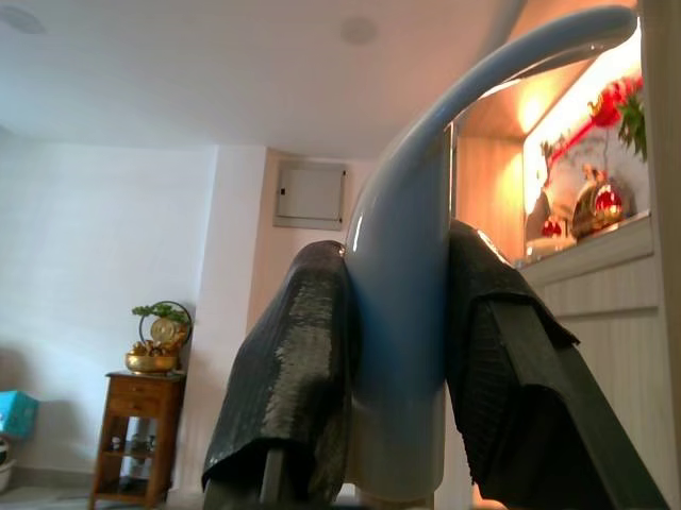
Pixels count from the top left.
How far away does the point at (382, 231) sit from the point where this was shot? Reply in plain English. The distance between the lens and the point at (382, 231) is 7.6cm.
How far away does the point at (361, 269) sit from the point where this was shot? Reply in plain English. The distance between the lens and the point at (361, 269) is 7.8cm.
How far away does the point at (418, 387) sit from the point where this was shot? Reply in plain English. The distance between the lens and the point at (418, 387) is 8.1cm.
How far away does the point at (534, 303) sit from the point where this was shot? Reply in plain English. The distance between the lens and the point at (534, 303) is 6.9cm.
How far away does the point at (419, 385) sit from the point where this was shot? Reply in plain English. The distance between the lens and the point at (419, 385) is 8.1cm.
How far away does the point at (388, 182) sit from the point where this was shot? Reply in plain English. The distance between the lens and the point at (388, 182) is 7.6cm.
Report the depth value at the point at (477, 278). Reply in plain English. The depth at the point at (477, 278) is 7.4cm.
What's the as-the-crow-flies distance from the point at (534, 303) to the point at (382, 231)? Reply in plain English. distance from the point at (534, 303) to the point at (382, 231) is roughly 2.8cm
